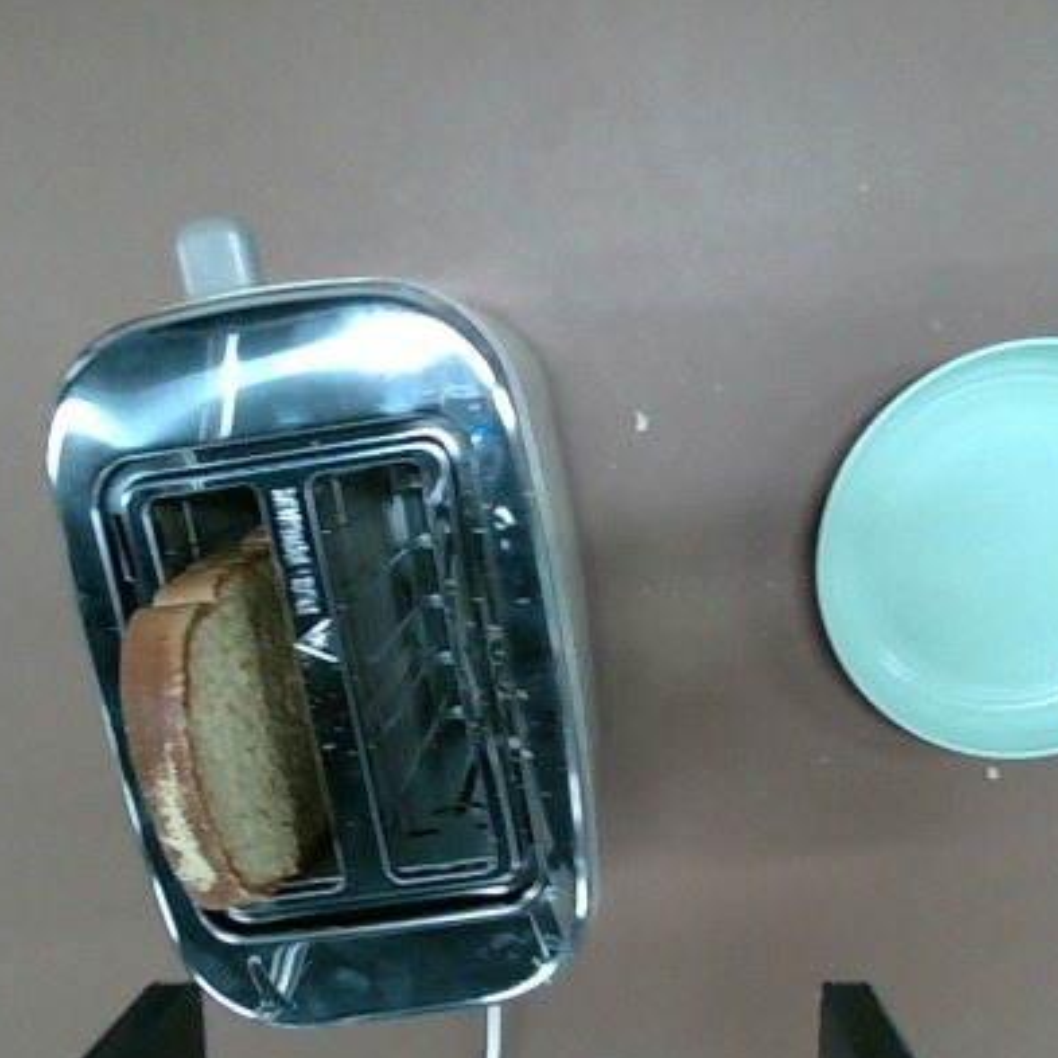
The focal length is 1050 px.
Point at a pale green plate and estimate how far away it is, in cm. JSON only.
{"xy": [1037, 523], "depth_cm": 49.7}
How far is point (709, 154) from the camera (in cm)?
46.6
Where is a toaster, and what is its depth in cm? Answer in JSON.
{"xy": [354, 421], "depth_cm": 31.2}
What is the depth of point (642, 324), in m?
0.483
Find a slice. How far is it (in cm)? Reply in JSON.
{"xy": [211, 679], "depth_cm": 31.1}
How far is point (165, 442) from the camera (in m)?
0.315
